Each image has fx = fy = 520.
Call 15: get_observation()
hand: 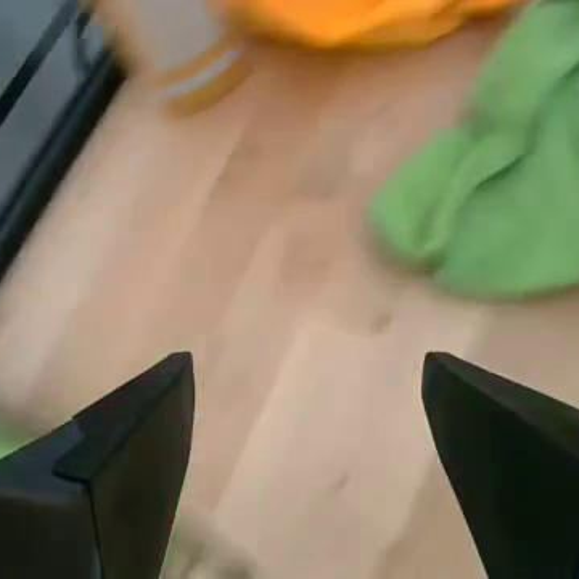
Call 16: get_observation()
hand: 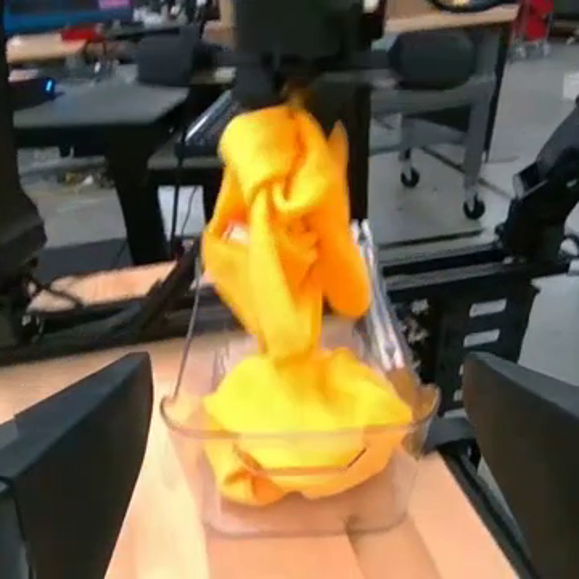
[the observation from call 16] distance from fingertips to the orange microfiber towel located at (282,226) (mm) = 205
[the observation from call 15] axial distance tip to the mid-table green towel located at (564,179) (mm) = 176
